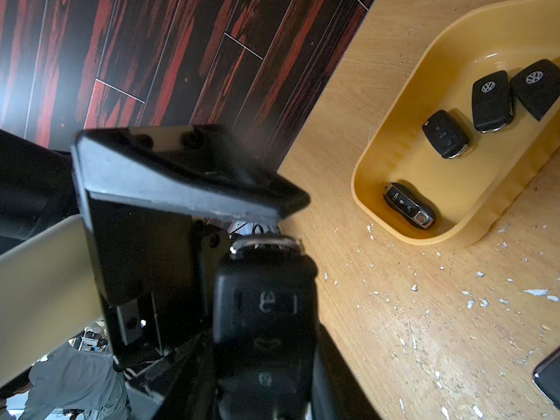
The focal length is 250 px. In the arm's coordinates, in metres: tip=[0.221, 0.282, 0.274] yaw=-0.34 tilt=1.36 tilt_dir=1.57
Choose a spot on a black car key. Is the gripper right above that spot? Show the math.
Black car key: at (264, 308)
Going straight down, the gripper lands at: (535, 391)
Offset right in the picture ~ 0.025 m, ignoring height (the point only appears left of the landing spot because of the viewpoint)
Offset up in the picture ~ 0.001 m
Picture right, in the arm's axes = (cos(yaw), sin(yaw)) = (cos(-0.34), sin(-0.34)) = (0.943, -0.333)
Picture up, in the arm's axes = (-sin(yaw), cos(yaw)) = (0.333, 0.943)
Move = offset right * picture right + offset up * picture up = 0.025 * (0.943, -0.333) + 0.001 * (0.333, 0.943) = (0.024, -0.007) m
Target = tip + move = (0.221, 0.282) + (0.024, -0.007) = (0.245, 0.275) m
Length of the move = sqrt(0.024**2 + (-0.007)**2) = 0.025 m
Lined up (within 0.02 m)? 0.025 >= 0.02, so no
